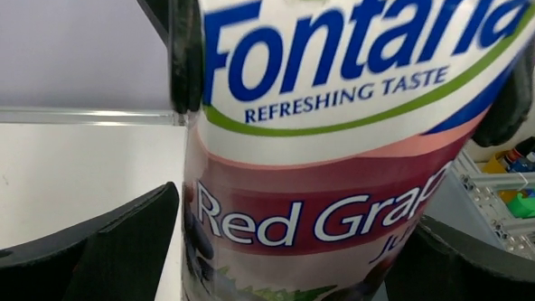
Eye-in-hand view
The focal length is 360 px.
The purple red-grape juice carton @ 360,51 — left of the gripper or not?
no

